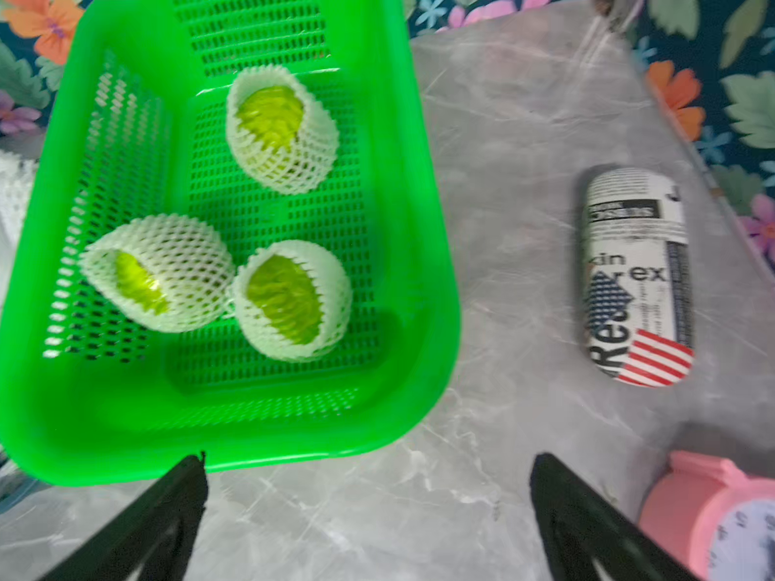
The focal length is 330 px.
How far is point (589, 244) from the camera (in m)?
0.259
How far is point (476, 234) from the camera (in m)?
0.290
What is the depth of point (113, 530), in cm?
6.6
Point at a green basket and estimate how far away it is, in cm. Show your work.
Pixel: (111, 398)
Endpoints: (21, 242), (446, 242)
Apparent size = 446 − 21 = 425 px
Actual size ≈ 26.4 cm
Distance from the camera = focal length × actual size ÷ apparent size = 330 × 26.4 ÷ 425 = 20.5 cm
